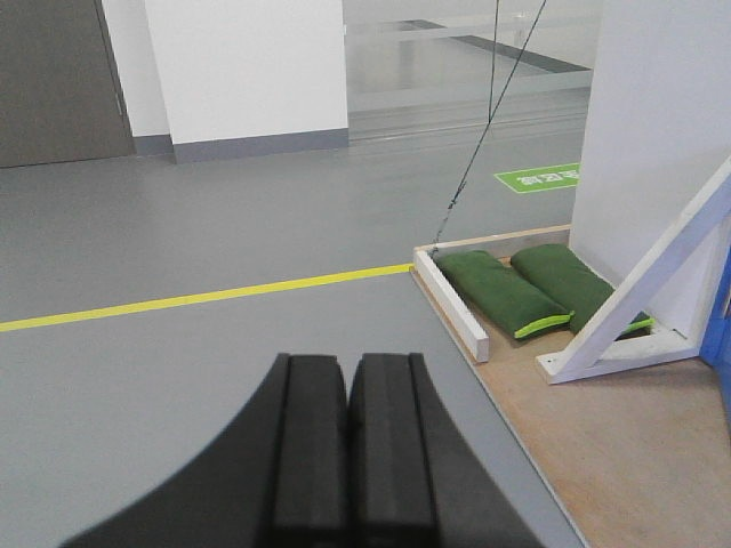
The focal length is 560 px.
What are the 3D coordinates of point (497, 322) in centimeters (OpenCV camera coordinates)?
(40.7, 19.9, 155.2)

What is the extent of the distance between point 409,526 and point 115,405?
150.6 centimetres

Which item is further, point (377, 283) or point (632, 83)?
point (377, 283)

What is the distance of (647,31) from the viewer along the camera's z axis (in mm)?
1413

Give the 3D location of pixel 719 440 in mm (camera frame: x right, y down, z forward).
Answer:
(777, 399, 1189)

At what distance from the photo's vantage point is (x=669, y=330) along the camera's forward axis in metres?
1.47

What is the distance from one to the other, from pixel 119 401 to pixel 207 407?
23.4cm

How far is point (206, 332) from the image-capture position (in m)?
1.67

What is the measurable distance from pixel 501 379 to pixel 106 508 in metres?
0.92

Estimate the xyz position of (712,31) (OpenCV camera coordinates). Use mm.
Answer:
(785, -473, 1222)

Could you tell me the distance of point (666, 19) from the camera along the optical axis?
134.8 cm

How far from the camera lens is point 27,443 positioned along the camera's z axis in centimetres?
133.1

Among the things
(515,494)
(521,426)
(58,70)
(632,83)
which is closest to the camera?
(515,494)

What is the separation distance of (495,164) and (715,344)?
156.1 cm

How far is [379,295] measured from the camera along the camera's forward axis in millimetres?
1794

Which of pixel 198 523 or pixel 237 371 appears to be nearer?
pixel 198 523

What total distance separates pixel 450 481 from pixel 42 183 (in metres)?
3.26

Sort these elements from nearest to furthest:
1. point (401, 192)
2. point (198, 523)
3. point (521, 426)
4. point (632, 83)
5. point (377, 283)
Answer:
point (198, 523), point (521, 426), point (632, 83), point (377, 283), point (401, 192)

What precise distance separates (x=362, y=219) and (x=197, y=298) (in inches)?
30.06

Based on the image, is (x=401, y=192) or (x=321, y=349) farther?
(x=401, y=192)

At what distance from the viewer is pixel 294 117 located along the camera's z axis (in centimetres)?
304.7

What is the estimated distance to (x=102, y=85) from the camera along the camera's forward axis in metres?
3.03

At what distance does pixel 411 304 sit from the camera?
1.74 m
